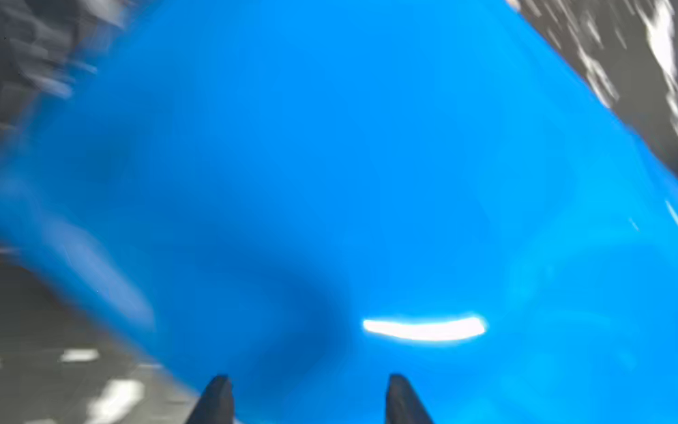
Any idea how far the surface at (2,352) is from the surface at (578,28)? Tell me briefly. Somewhere around 0.226 meters.
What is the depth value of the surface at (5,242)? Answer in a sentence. Its depth is about 0.131 meters.
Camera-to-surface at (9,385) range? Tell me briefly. Depth: 0.136 meters.
